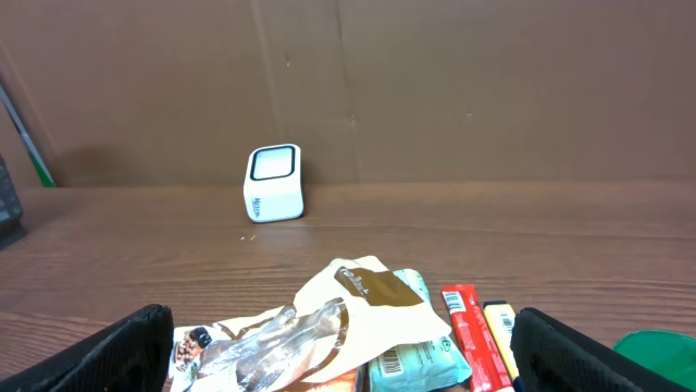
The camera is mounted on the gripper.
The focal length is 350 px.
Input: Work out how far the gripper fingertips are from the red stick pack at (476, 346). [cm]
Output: ~24.1cm.
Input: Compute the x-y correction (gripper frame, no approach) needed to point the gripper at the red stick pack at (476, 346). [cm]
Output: 10.8cm right, then 16.4cm down.
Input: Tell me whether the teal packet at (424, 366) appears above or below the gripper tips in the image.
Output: Below.
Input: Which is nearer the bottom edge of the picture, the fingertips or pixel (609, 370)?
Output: Pixel (609, 370).
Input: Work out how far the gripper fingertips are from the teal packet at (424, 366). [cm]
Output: ~20.6cm.
